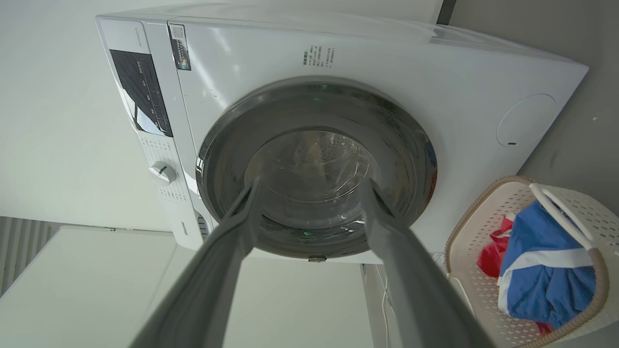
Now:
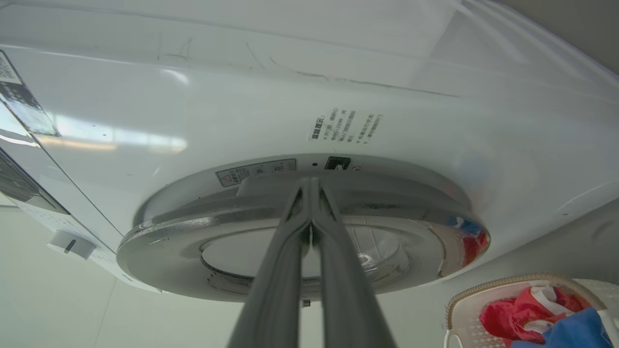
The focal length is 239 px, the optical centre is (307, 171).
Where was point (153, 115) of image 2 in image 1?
[232, 54]
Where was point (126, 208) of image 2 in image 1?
[207, 124]
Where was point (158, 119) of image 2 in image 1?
[234, 56]
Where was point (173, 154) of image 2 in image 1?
[237, 78]
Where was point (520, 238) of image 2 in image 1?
[490, 176]
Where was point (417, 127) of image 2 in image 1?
[354, 55]
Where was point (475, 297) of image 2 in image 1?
[465, 236]
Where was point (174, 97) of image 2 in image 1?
[241, 43]
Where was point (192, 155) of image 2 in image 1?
[246, 79]
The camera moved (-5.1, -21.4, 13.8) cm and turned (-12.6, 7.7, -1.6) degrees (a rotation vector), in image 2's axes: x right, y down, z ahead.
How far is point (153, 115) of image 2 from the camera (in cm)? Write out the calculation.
Match in image 1: (232, 54)
Lens distortion: small
Without the rotation = (232, 54) rotated by (12.6, -7.7, 1.6) degrees = (184, -34)
Disparity in y = -34 - 115 = -149 px
Pixels from centre = -34 - 171 = -205 px
Depth = (focal length × move down - pixels from centre × move ahead) / disparity = (239 × (-21.4) - (-205) × 13.8) / (-149) = (-5114.6 - (-2829)) / (-149) = -2285.6 / (-149) = 15.3 cm
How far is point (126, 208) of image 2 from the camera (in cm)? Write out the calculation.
Match in image 1: (207, 124)
Lens distortion: small
Without the rotation = (207, 124) rotated by (12.6, -7.7, 1.6) degrees = (159, 56)
Disparity in y = 56 - 208 = -152 px
Pixels from centre = 56 - 171 = -115 px
Depth = (focal length × move down - pixels from centre × move ahead) / disparity = (239 × (-21.4) - (-115) × 13.8) / (-152) = (-5114.6 - (-1587)) / (-152) = -3527.6 / (-152) = 23.2 cm
